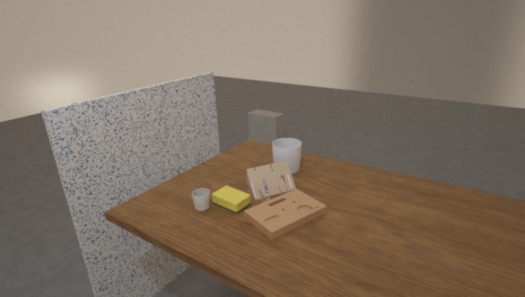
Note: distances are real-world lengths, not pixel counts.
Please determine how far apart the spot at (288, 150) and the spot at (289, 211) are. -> about 290 mm
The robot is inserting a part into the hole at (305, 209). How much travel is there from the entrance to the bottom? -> about 7 mm
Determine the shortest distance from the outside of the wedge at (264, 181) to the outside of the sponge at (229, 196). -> about 30 mm
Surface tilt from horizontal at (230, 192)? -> about 0 degrees
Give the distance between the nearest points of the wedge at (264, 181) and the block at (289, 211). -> about 36 mm
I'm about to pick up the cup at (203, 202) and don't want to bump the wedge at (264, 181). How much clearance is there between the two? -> about 139 mm
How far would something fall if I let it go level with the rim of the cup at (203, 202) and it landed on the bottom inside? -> about 46 mm
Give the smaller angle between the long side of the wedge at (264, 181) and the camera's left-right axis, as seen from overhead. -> about 25 degrees
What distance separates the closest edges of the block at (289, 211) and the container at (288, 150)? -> about 153 mm
